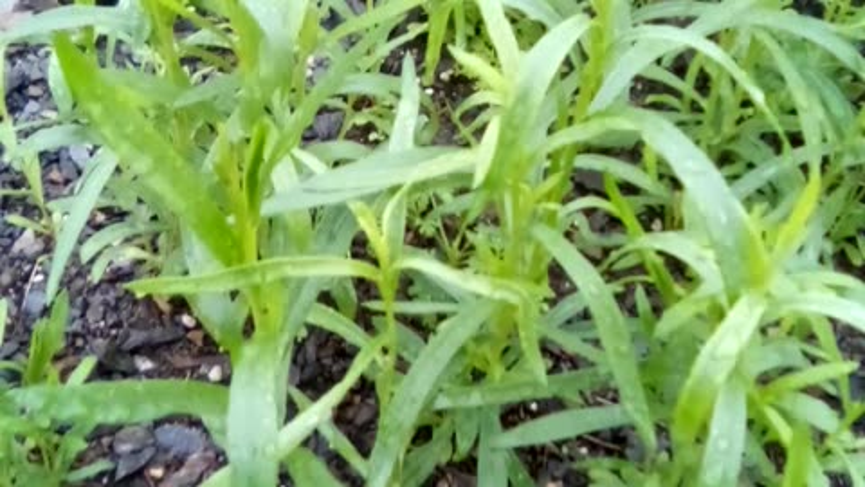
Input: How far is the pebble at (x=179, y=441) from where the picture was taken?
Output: The pebble at (x=179, y=441) sits about 623 mm away.
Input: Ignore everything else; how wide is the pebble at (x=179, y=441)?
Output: Just about 10 mm.
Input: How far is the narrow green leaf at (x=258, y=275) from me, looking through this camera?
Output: The depth is 502 mm.
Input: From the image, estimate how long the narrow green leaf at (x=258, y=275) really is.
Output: Around 60 mm long.
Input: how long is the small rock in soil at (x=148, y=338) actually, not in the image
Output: Probably 20 mm.
